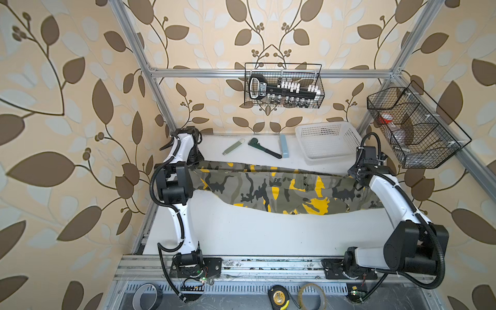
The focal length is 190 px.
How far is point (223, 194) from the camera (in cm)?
94.0
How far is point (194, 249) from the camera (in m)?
0.653
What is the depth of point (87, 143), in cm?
61.8
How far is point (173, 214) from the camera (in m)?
0.607
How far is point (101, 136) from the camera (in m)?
0.672
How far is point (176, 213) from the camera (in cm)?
59.6
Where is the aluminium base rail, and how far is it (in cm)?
(127, 269), 76.5 cm
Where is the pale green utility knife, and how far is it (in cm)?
(233, 147), 116.4 cm
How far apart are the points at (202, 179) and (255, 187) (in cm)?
26.8
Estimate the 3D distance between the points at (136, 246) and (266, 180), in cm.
66.6
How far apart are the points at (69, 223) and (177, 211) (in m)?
0.308
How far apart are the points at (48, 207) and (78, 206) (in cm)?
8.3
